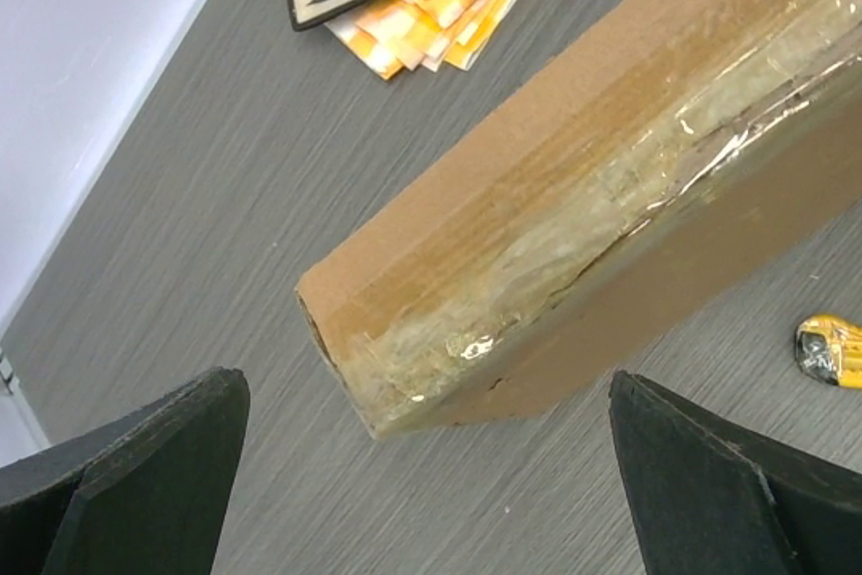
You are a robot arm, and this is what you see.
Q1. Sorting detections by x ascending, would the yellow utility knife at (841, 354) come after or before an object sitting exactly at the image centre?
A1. after

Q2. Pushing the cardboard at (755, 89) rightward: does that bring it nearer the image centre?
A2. no

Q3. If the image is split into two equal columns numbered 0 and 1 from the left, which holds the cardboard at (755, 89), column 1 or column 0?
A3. column 1

